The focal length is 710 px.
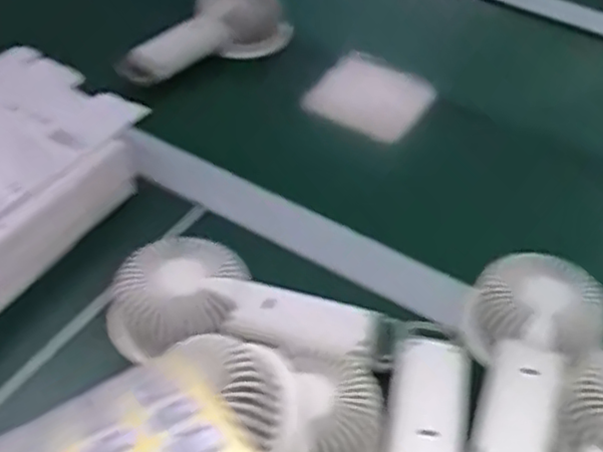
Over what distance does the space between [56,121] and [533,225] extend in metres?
1.469

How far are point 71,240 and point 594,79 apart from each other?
1201 mm

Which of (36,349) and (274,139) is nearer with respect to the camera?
(36,349)

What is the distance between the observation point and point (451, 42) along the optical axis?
126.3cm

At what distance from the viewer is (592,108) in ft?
4.824

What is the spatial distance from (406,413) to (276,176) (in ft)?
2.898

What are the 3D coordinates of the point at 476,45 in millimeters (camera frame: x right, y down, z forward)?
(312, -321, 1271)

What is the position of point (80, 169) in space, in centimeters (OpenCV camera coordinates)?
(-15.5, -4.0, 50.0)

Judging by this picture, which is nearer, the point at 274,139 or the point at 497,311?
the point at 497,311

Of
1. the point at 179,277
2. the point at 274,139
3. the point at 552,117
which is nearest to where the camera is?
the point at 179,277

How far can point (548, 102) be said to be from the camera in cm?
144.0

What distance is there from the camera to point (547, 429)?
399 mm

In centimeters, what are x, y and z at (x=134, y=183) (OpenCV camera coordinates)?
(-12.7, -3.2, 54.0)

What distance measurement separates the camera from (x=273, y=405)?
1.173 ft

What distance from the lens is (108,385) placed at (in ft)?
1.261

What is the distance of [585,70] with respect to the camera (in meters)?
1.381

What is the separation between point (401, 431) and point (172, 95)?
0.450 meters

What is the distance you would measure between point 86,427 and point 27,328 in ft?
0.433

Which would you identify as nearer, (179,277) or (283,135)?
(179,277)

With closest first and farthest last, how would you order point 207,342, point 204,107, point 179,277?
point 207,342 < point 179,277 < point 204,107

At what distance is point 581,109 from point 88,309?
126.0 centimetres

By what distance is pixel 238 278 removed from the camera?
0.460 metres

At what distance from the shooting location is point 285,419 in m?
0.360
